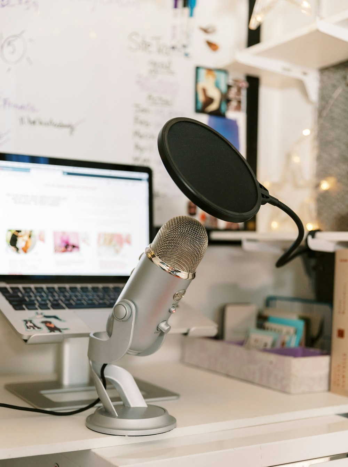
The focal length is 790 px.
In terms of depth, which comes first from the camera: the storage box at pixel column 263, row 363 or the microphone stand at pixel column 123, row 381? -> The microphone stand, by the look of it.
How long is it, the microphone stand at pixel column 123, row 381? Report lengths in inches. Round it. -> Maybe 7 in.
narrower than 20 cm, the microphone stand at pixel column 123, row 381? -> yes
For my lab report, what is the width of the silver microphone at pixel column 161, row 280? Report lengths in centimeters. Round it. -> roughly 8 cm
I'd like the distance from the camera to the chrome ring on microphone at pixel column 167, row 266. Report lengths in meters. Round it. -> Maybe 1.10 m.
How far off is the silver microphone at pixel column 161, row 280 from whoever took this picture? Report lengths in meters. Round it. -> The camera is 1.11 m from the silver microphone at pixel column 161, row 280.
